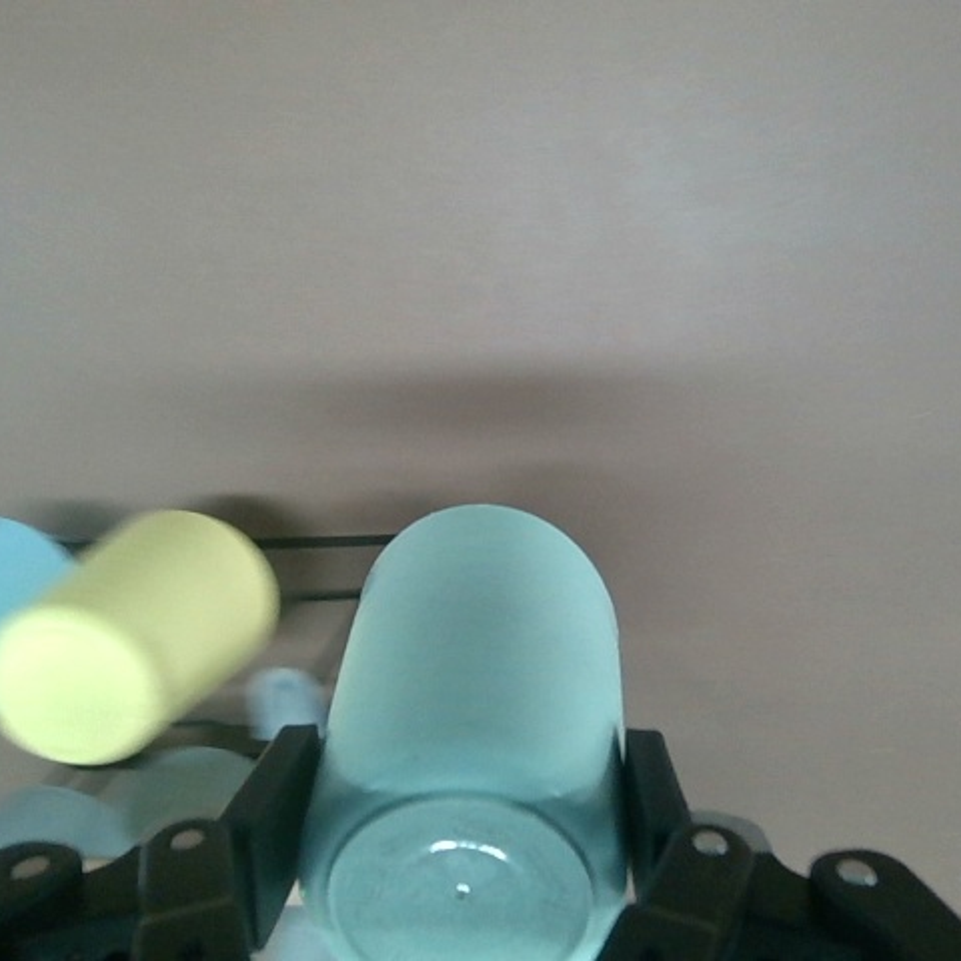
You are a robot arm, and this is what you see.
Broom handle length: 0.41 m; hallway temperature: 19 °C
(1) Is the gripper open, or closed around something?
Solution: The gripper is closed around a teal cup.
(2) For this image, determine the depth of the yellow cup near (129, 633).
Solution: About 25.3 cm.
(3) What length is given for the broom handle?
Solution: 0.41 m
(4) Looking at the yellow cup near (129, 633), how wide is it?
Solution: Approximately 6.4 cm.
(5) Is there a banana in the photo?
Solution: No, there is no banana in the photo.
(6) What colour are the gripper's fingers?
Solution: Black
